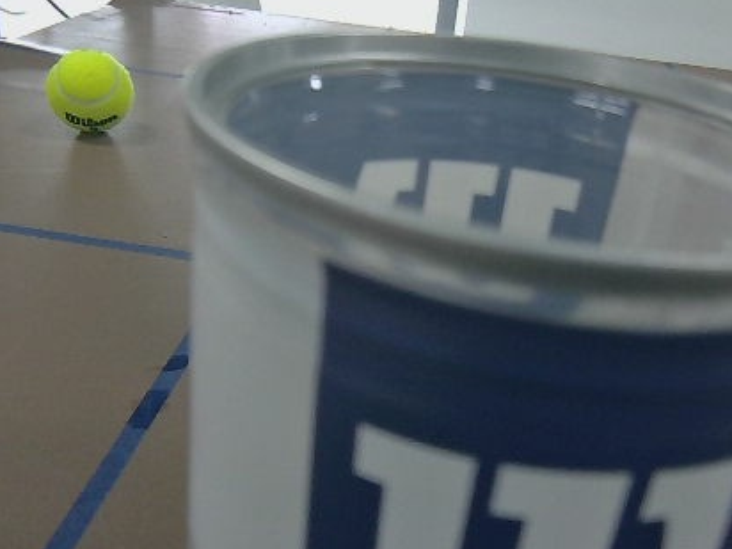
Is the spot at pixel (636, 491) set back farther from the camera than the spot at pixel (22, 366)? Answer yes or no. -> no
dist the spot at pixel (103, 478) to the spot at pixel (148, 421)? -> 40 mm
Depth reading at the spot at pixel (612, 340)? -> 112 mm
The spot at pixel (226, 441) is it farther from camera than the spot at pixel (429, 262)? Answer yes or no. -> yes
